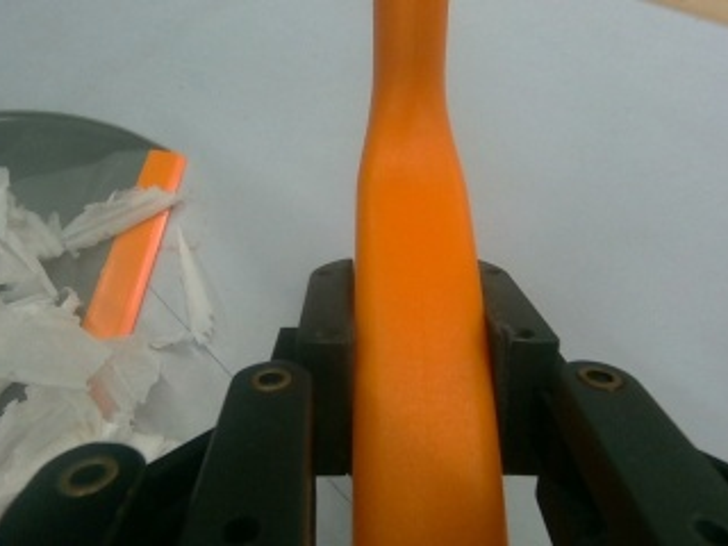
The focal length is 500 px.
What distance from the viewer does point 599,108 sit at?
0.24m

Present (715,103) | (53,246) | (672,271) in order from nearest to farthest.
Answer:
(672,271), (53,246), (715,103)

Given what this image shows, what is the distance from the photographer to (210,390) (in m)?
0.17

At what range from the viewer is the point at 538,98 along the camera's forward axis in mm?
243

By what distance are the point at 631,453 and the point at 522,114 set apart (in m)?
0.21

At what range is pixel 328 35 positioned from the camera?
285 mm

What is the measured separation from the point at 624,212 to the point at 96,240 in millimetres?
223

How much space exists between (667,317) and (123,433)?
0.19 metres

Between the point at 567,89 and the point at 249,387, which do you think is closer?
the point at 249,387

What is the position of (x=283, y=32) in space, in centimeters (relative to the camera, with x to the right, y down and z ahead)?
(-4.7, -14.1, 28.9)

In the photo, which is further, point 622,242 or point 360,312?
point 622,242

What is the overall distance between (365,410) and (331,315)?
1.7cm

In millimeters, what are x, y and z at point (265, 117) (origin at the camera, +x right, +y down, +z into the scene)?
(-50, -79, 250)

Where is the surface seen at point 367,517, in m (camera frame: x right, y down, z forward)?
(0.001, 0.035, 0.071)

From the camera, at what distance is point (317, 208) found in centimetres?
21.5

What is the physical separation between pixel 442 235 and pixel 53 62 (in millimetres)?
305

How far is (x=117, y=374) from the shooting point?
0.18 m

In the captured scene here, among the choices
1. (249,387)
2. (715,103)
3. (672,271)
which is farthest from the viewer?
(715,103)

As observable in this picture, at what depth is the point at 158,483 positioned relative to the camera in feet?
0.20

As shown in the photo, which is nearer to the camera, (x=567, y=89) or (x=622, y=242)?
(x=622, y=242)

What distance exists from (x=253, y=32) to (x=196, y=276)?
0.558 ft

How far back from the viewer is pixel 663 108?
23.2cm

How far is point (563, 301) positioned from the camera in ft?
0.60
